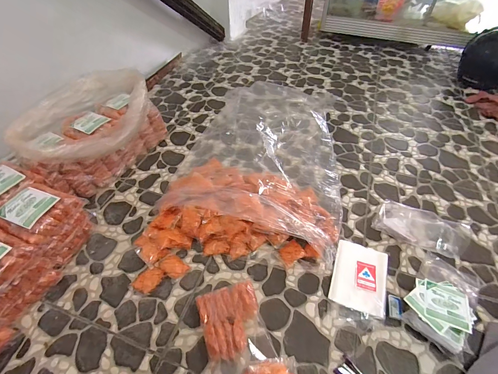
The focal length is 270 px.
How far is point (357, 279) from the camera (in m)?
0.718
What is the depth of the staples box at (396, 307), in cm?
68.2
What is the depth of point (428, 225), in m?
0.801
